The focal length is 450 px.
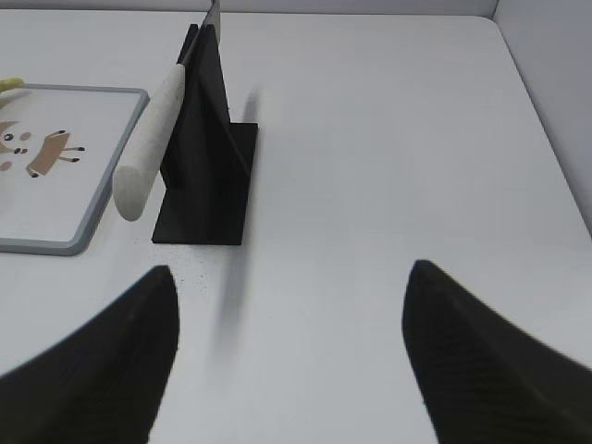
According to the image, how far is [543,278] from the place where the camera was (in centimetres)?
38.2

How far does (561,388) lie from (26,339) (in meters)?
0.382

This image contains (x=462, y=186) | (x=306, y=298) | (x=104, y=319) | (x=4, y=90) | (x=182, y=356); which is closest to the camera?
(x=104, y=319)

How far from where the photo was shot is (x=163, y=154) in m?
0.288

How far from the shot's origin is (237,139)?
0.482m

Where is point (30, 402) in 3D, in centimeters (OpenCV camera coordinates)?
(-3.8, 2.8, 6.4)

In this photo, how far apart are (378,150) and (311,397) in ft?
0.852

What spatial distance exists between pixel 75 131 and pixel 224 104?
166 mm

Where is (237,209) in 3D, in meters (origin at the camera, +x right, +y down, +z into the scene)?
(-0.056, 0.004, 0.422)

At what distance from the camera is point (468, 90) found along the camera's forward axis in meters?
0.540

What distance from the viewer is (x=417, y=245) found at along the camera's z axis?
402 millimetres

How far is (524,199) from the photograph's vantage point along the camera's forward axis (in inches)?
17.16

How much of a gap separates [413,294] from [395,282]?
0.897 feet

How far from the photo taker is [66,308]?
365 mm

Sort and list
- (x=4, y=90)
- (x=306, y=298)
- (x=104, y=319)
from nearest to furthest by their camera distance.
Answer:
(x=104, y=319), (x=306, y=298), (x=4, y=90)

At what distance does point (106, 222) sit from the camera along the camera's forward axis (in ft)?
1.374

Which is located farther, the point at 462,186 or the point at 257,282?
the point at 462,186

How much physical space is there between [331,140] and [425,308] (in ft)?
1.291

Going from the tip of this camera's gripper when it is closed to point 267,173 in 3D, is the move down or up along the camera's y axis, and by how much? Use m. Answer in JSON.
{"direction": "up", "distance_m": 0.057}

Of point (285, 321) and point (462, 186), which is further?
point (462, 186)

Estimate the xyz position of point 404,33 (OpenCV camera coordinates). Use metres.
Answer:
(0.144, -0.231, 0.616)

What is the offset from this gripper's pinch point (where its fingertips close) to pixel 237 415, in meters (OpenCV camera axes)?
(-0.041, 0.120, 0.194)

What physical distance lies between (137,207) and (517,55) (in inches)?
20.74

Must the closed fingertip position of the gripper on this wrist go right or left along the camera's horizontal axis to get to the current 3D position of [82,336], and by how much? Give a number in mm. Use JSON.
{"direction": "left", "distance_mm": 38}

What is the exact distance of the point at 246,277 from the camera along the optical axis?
1.253ft

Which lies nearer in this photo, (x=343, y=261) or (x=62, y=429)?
(x=62, y=429)

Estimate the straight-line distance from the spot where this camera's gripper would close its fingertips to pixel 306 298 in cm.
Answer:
25.4
